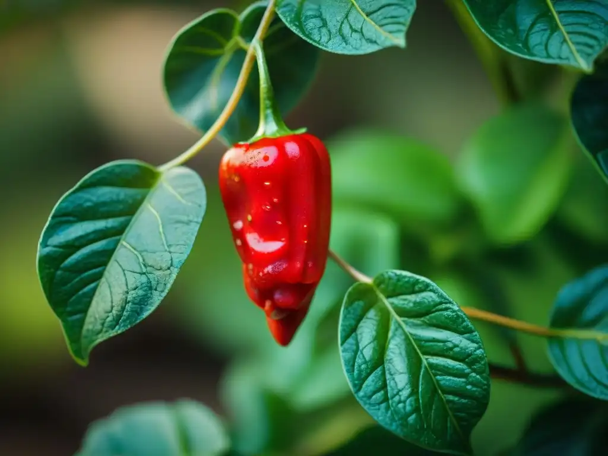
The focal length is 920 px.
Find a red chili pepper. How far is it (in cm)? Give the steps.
Location: (279, 222)
Edge pixels: (274, 138), (285, 345)
Span in the image = sqrt((285 - 274)^2 + (345 - 138)^2) = 207 px
True span ≈ 5.2 cm
Depth = focal length * true span / span in the image = 920 * 5.2 / 207 = 23.1 cm
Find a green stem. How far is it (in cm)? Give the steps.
Location: (268, 101)
Edge pixels: (257, 40), (274, 136)
Span in the image = sqrt((274 - 257)^2 + (136 - 40)^2) = 97 px
True span ≈ 2.5 cm
Depth = focal length * true span / span in the image = 920 * 2.5 / 97 = 23.7 cm
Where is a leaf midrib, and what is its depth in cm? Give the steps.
Location: (113, 256)
Edge pixels: (80, 358), (155, 169)
Span in the image = sqrt((155 - 80)^2 + (358 - 169)^2) = 203 px
True span ≈ 5.1 cm
Depth = focal length * true span / span in the image = 920 * 5.1 / 203 = 23.1 cm
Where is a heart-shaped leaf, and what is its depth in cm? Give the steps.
Location: (118, 248)
Edge pixels: (65, 333), (174, 168)
Span in the image = sqrt((174 - 65)^2 + (333 - 168)^2) = 198 px
True span ≈ 4.8 cm
Depth = focal length * true span / span in the image = 920 * 4.8 / 198 = 22.3 cm
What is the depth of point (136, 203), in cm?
23.4
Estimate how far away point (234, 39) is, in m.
0.27
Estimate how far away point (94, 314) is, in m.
0.22
